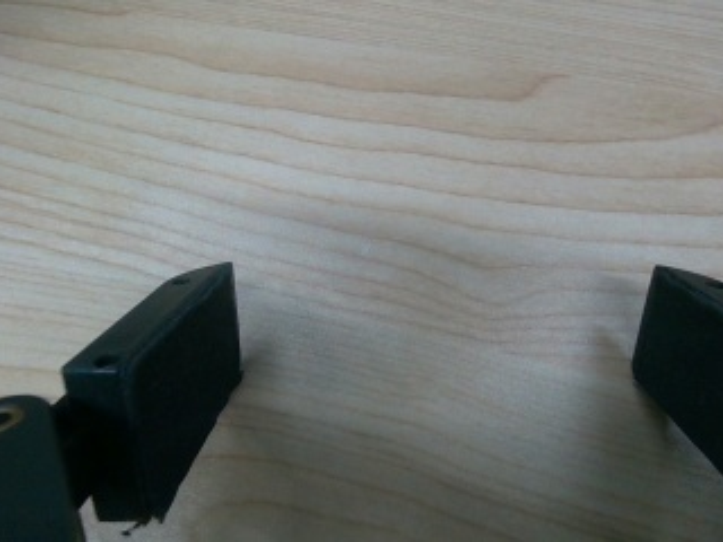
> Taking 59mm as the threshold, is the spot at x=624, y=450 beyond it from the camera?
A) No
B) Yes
B) Yes
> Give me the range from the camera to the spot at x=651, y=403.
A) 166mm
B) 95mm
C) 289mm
B) 95mm
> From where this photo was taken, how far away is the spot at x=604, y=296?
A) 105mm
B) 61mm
A) 105mm
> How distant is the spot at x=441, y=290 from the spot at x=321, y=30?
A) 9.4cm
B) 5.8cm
A) 9.4cm
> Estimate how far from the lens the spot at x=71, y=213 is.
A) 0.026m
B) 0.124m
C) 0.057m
B) 0.124m
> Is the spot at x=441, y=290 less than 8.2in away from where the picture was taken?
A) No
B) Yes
B) Yes
